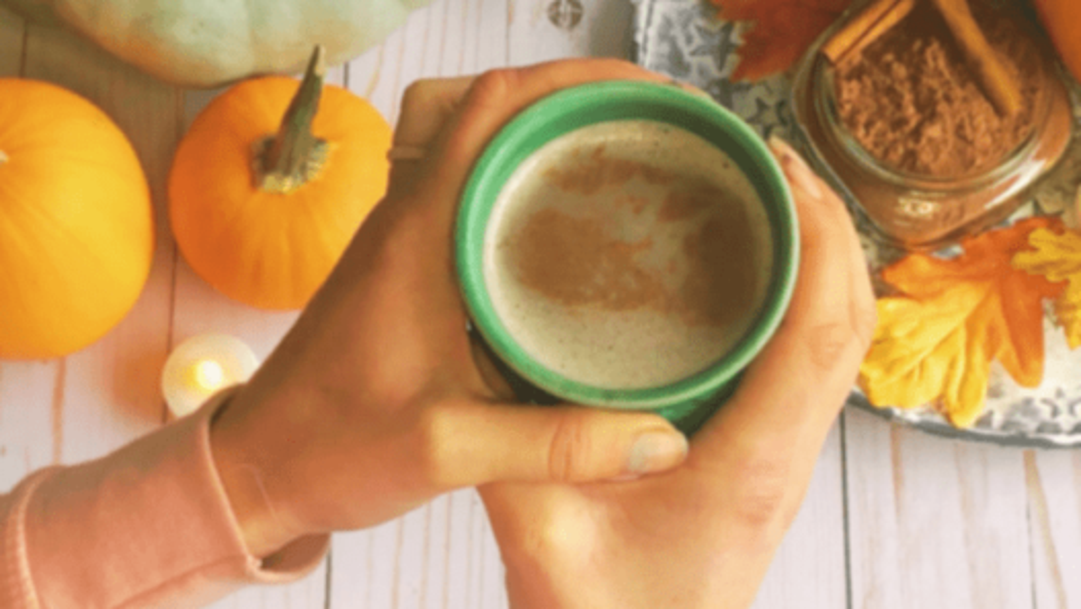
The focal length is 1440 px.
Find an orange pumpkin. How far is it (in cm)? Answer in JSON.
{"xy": [275, 185], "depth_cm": 54.3}
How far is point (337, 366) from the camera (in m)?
0.433
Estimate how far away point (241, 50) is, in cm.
55.0
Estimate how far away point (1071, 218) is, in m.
0.554
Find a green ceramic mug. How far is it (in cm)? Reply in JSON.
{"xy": [624, 109], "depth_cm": 39.8}
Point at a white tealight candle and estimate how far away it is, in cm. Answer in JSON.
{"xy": [204, 370], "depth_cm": 54.3}
